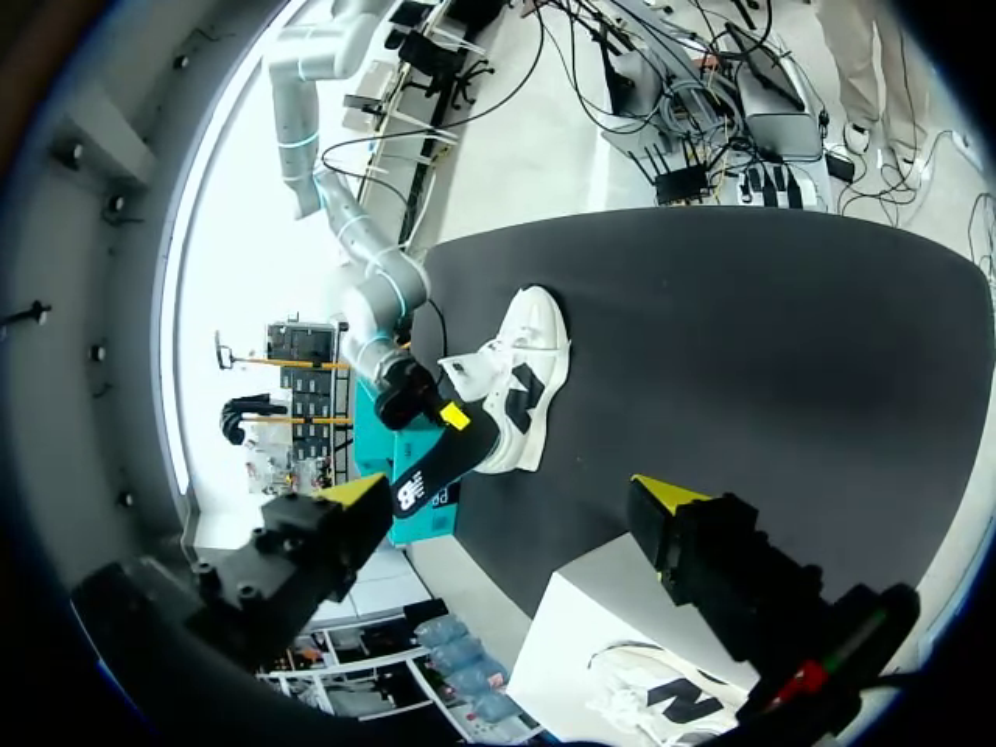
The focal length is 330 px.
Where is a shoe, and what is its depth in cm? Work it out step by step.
Location: (517, 369)
Edges: (466, 401), (569, 366)
Size in pixels = √((569 − 466)² + (401 − 366)²) = 109 px
Physical size ≈ 15.1 cm
Depth = focal length × physical size ÷ size in pixels = 330 × 15.1 ÷ 109 = 45.7 cm
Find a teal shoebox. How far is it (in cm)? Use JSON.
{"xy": [382, 450], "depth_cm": 97.1}
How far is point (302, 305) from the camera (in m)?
2.715
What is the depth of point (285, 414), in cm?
235.3
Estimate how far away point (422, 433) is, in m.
0.606
